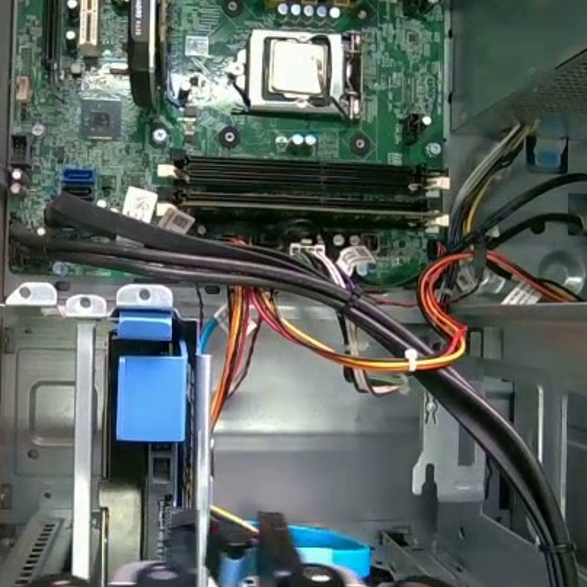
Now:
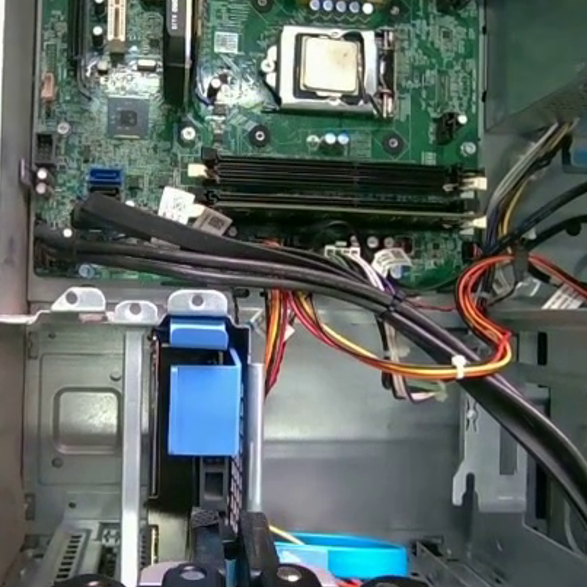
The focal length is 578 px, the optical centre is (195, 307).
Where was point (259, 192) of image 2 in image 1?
[228, 192]
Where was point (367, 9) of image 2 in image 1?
[334, 13]
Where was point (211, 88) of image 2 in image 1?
[182, 90]
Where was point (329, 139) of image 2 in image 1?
[297, 139]
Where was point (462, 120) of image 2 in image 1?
[426, 121]
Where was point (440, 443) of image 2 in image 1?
[407, 436]
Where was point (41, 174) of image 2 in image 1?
[16, 174]
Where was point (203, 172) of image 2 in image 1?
[172, 172]
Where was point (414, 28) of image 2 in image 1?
[381, 31]
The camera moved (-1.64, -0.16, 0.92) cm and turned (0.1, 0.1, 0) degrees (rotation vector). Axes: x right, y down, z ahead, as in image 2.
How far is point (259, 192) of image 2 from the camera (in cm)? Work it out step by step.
In image 1: (228, 192)
Lens distortion: small
With the camera's turn undone = (228, 192) rotated by (-0.1, -0.1, 0) degrees = (227, 193)
Shift in x = 227 − 259 = -32 px
Pixels from centre = 227 − 195 = 32 px
Depth = (focal length × move right − pixels from centre × move ahead) / shift = (578 × (-1.64) − 32 × 0.92) / (-32) = (-947.92 − 29.44) / (-32) = -977.36 / (-32) = 30.5 cm
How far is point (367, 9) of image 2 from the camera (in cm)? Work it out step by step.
In image 1: (334, 13)
Lens distortion: small
With the camera's turn undone = (334, 13) rotated by (-0.1, -0.1, 0) degrees = (333, 14)
Shift in x = 333 − 367 = -34 px
Pixels from centre = 333 − 195 = 138 px
Depth = (focal length × move right − pixels from centre × move ahead) / shift = (578 × (-1.64) − 138 × 0.92) / (-34) = (-947.92 − 126.96) / (-34) = -1074.88 / (-34) = 31.6 cm
